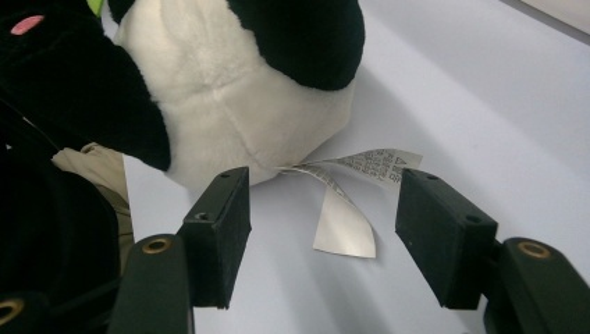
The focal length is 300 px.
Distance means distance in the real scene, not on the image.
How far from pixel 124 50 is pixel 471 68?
0.22 m

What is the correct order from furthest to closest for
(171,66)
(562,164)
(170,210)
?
(170,210) > (562,164) > (171,66)

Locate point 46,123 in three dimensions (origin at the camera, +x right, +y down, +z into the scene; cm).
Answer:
(-40.8, -7.2, 49.3)

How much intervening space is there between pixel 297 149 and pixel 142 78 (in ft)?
0.27

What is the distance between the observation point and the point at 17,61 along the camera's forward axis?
0.11m

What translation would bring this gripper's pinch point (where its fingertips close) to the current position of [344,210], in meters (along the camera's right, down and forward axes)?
(0.020, 0.019, 0.062)

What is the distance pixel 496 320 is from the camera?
6.5cm

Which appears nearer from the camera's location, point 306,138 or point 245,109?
point 245,109

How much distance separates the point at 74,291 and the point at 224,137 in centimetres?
23.6

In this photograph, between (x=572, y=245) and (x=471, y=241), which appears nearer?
(x=471, y=241)

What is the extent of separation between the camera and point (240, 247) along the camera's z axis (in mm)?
90

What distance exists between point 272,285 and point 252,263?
1.7 centimetres

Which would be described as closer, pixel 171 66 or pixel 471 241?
pixel 471 241

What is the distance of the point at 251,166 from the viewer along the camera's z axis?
16.1 centimetres

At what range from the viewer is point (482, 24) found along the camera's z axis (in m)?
0.23

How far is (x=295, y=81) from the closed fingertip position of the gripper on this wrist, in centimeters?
5.5

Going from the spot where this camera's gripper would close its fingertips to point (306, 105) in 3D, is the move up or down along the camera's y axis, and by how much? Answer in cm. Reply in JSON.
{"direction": "up", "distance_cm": 3.7}

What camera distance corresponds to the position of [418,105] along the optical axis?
20.4 centimetres

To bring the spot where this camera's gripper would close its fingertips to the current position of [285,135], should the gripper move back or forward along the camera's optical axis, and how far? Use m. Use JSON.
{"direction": "forward", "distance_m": 0.044}

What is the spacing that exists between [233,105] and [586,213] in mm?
176

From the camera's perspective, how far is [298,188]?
0.620 ft

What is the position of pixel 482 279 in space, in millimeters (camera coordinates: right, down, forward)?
(45, 27, 71)

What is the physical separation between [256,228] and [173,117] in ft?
0.26

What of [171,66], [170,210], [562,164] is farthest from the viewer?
[170,210]

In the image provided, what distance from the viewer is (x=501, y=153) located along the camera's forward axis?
0.564ft

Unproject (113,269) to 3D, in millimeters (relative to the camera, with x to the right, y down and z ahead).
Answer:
(-182, 103, 302)

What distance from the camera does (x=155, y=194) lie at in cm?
21.3
